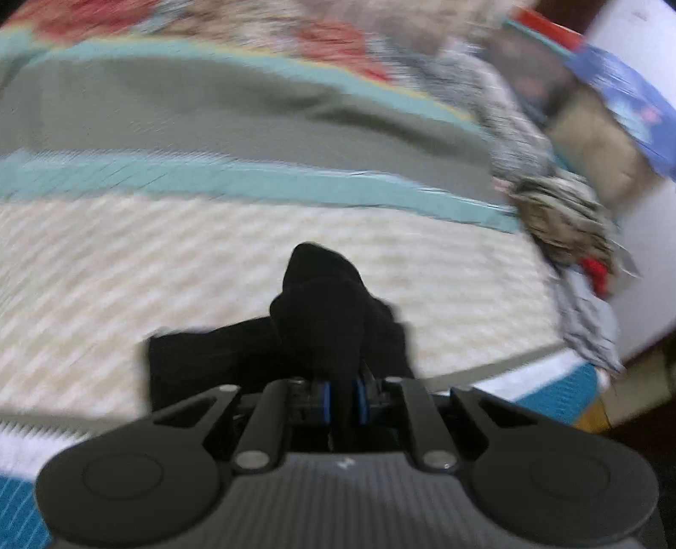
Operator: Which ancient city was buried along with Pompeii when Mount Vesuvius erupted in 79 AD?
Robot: Herculaneum was also buried by the eruption of Mount Vesuvius in 79 AD.
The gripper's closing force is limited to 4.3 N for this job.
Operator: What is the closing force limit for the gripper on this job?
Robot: The gripper's closing force is limited to 4.3 N.
Operator: I'd like to know which is nearer the camera: the spot at (150, 170) or the spot at (569, 320).
Robot: spot at (150, 170)
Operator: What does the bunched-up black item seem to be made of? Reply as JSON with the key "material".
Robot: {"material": "fabric"}
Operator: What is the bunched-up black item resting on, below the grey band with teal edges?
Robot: The cream textured bedding
Operator: Going by depth from the camera, is the spot at (98, 171) the nearer one relative to the spot at (465, 164)? True or false?
Robot: true
Operator: What is the distance between the camera and the spot at (493, 223)? Use millimetres. Just the number.
Robot: 607
Operator: Depth to the cream woven mat seen at (210, 263), please. Use millimetres. Just the number.
Robot: 314
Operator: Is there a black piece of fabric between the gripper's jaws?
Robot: Yes, a bunched-up black cloth is between the jaws.
